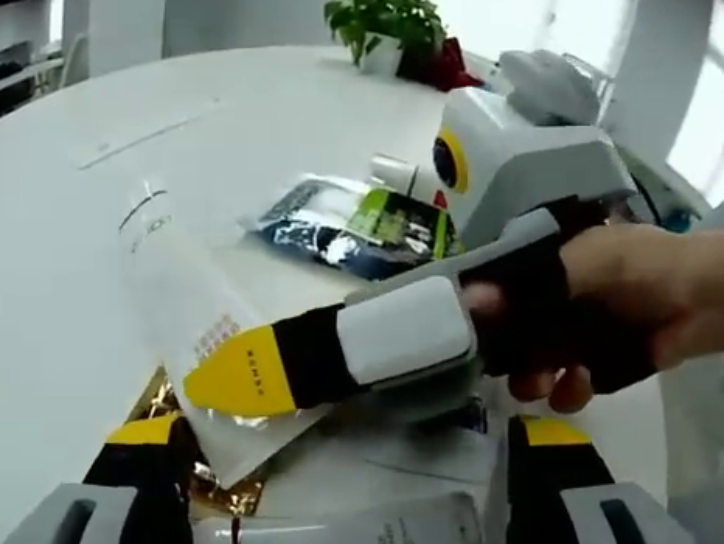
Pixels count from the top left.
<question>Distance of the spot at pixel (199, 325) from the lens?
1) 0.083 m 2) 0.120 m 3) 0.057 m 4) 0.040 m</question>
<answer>2</answer>
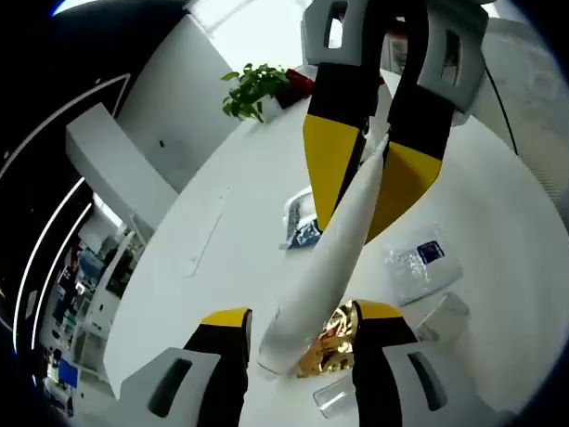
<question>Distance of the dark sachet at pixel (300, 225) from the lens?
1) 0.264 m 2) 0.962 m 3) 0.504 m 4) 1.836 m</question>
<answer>1</answer>
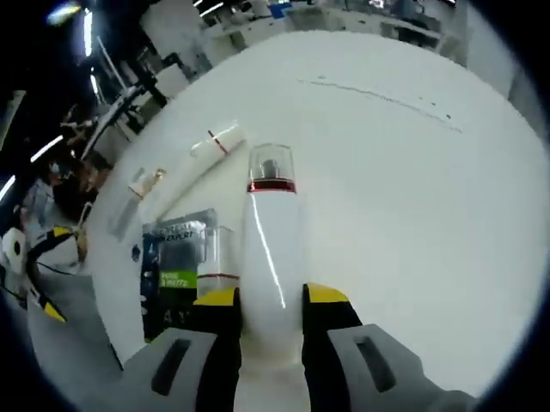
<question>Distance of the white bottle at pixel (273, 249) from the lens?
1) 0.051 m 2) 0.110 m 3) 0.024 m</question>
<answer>2</answer>
